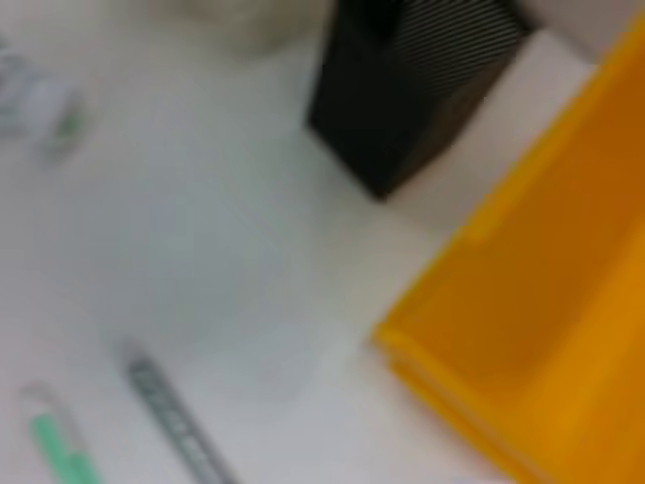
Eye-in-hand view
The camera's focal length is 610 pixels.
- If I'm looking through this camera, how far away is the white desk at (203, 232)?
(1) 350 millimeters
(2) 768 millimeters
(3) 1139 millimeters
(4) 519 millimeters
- 1
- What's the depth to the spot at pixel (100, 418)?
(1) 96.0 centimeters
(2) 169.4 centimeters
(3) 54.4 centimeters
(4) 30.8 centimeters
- 4
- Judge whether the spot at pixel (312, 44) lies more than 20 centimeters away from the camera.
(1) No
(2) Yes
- 2
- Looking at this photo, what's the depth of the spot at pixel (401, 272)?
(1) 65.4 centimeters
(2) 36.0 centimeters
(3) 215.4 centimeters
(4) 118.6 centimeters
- 2
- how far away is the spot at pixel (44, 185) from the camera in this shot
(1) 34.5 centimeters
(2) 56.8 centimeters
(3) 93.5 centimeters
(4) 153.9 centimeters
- 1
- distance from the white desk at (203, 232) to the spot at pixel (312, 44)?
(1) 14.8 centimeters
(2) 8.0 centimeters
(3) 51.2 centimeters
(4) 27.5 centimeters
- 1
